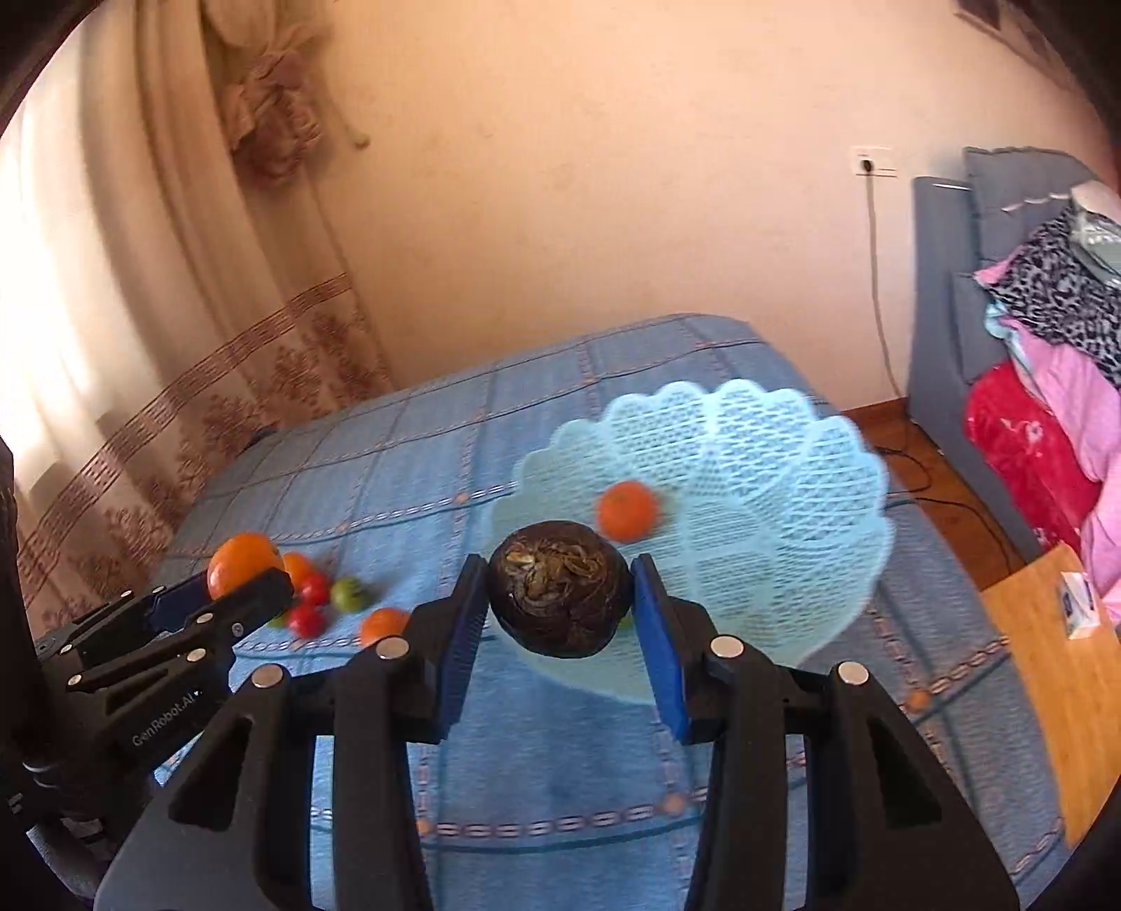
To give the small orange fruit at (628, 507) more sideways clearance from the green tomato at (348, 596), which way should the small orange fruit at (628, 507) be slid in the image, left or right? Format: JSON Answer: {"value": "right"}
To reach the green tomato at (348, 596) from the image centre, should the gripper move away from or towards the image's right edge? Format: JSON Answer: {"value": "away from"}
